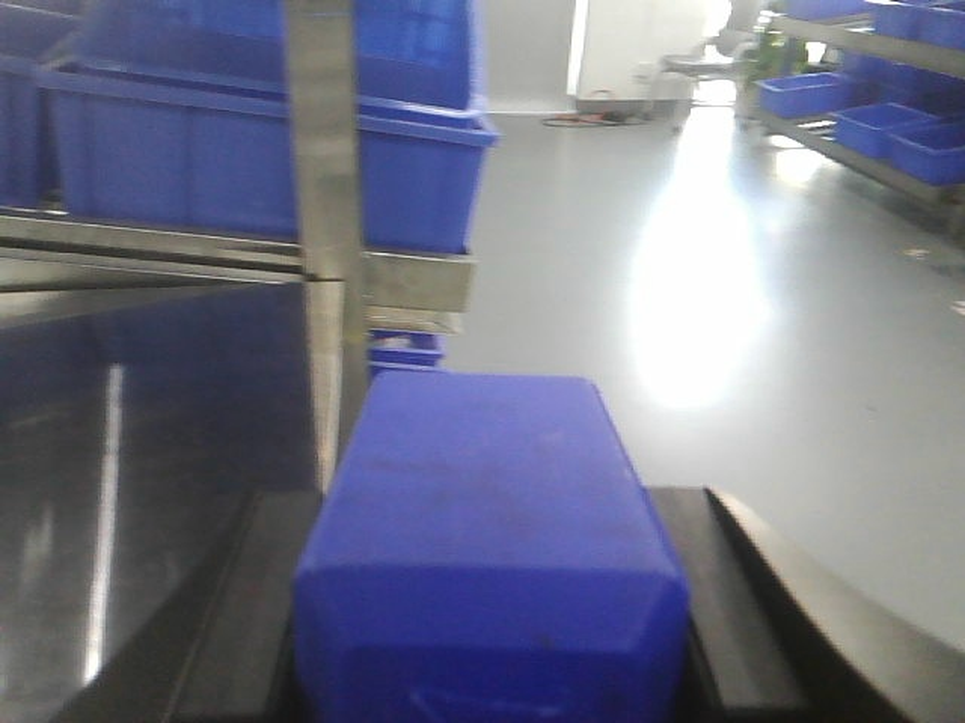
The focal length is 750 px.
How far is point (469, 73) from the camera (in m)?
0.869
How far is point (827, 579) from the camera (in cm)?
8.8
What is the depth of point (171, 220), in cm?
81.7
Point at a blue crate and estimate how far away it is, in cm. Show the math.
Position in the image: (490, 573)
Endpoints: (305, 548), (671, 548)
Size in pixels = 671 - 305 = 366 px
Actual size: about 3.8 cm
Distance = focal length * actual size / size in pixels = 750 * 3.8 / 366 = 7.8 cm
